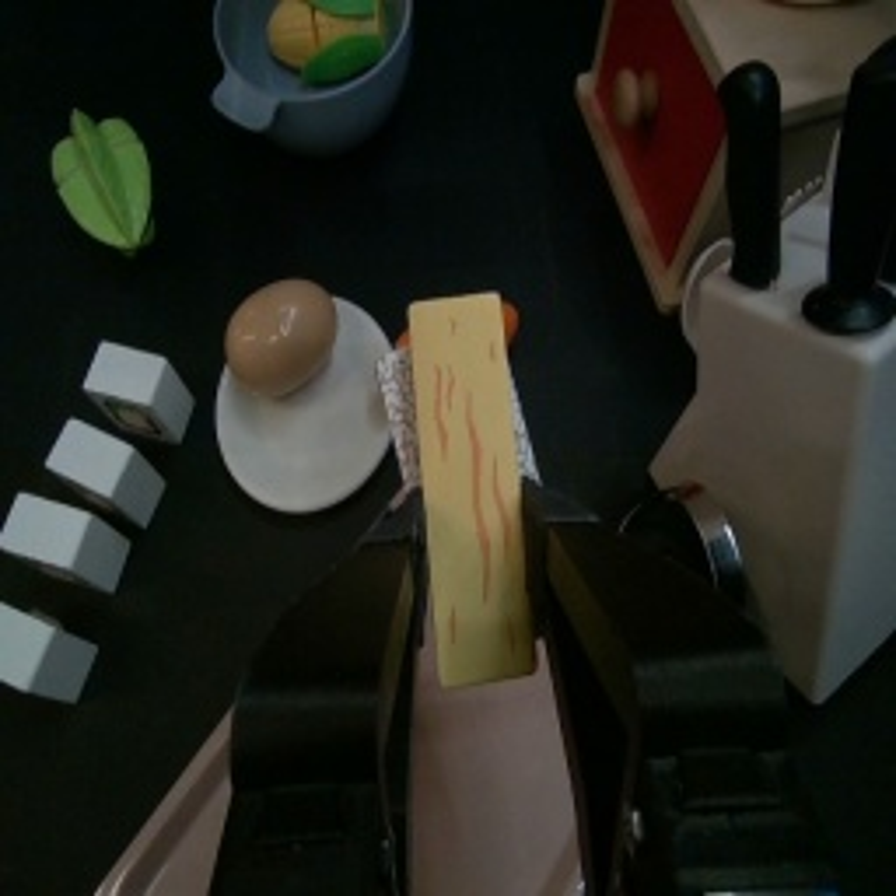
[request] Which direction, left or right, would you tug the knife block @ <824, 390> to get it nearer the middle of the image?
[reply] left
[request] To increase the gap between the green leaf @ <106, 180> and the pale yellow block @ <467, 474> by moving only the green leaf @ <106, 180>, do I sweep it left or right in the image?
[reply] left
[request] Would pushing the pale yellow block @ <467, 474> to the left, as seen from the camera, move it toward the knife block @ <824, 390>?
[reply] no
[request] Suppose a depth sensor read the green leaf @ <106, 180> as exactly as far away as the pale yellow block @ <467, 474>, and the reading for the pale yellow block @ <467, 474> was accurate. Was the reading for the green leaf @ <106, 180> too low or too high?
[reply] too low
